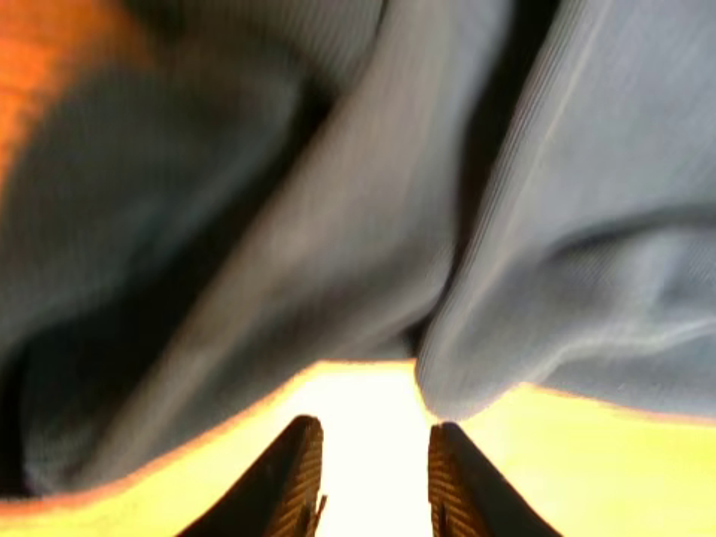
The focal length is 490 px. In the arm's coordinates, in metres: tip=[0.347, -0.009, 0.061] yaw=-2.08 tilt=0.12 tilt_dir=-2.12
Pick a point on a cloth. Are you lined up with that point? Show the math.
Cloth: at (518, 188)
Going straight down, the gripper lands at: (351, 280)
Gap right in the picture ≈ 0.052 m
Gap up in the picture ≈ 0.030 m
Picture right, in the arm's axes = (cos(yaw), sin(yaw)) = (cos(-2.08), sin(-2.08)) = (-0.487, -0.873)
Picture up, in the arm's axes = (-sin(yaw), cos(yaw)) = (0.873, -0.487)
Move = gap right · picture right + gap up · picture up = 0.052 · (-0.487, -0.873) + 0.030 · (0.873, -0.487) = (0.001, -0.060) m
New position = tip + move = (0.347, -0.009) + (0.001, -0.060) = (0.348, -0.069) m
Length of the move = √(0.001² + (-0.060)²) = 0.060 m
Lined up (within 0.02 m)? 0.060 ≥ 0.02, so no
